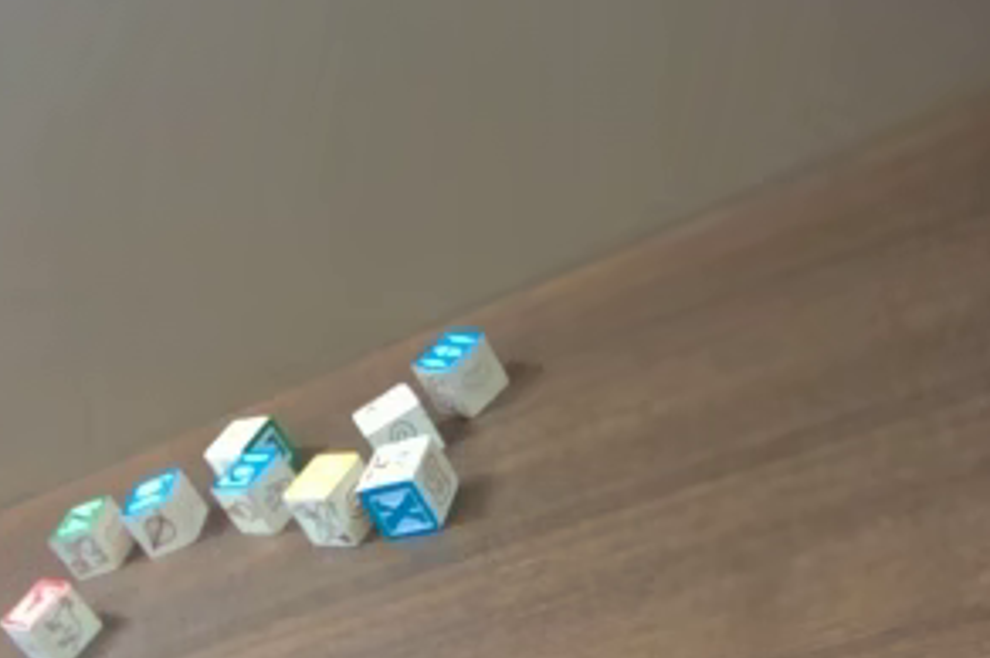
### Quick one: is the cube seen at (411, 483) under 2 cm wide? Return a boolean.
False

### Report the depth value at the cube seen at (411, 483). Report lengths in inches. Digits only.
18.2

